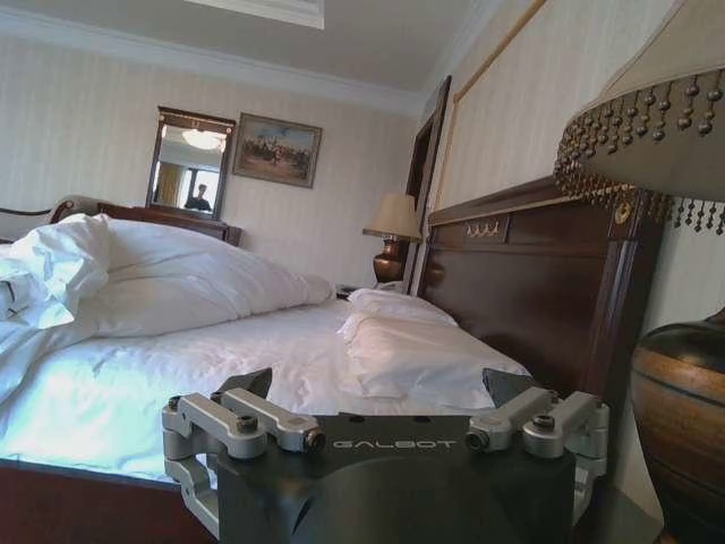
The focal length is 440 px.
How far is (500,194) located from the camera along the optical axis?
1.627 metres

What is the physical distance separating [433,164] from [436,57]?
971 millimetres

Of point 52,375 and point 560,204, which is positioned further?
point 560,204

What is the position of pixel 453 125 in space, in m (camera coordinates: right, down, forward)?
(0.619, -0.978, 2.919)

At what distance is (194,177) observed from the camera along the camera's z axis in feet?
14.226

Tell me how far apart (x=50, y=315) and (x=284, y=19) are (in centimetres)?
325.0

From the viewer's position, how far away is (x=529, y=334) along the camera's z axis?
4.158 ft

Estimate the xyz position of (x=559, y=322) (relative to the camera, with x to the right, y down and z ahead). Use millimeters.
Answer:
(506, 125, 1123)

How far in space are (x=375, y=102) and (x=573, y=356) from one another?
3.910m

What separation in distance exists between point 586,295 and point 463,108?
6.587 ft

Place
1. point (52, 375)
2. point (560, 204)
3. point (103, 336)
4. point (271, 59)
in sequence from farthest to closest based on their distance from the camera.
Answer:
point (271, 59) → point (560, 204) → point (103, 336) → point (52, 375)

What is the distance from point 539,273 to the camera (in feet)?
4.177

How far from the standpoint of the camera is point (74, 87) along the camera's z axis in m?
4.237

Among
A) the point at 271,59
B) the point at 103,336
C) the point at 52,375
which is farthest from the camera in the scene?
the point at 271,59

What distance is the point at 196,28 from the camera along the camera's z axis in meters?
3.812

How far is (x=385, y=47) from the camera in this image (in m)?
3.551

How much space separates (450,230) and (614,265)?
1432 millimetres

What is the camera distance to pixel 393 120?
4.451m

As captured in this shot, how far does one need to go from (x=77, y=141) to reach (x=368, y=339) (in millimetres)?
4372

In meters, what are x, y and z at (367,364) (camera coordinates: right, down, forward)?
(0.019, 0.216, 1.053)

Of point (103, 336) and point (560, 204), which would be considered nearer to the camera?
point (103, 336)

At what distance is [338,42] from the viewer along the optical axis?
3607 mm

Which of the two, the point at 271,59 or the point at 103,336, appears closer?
the point at 103,336
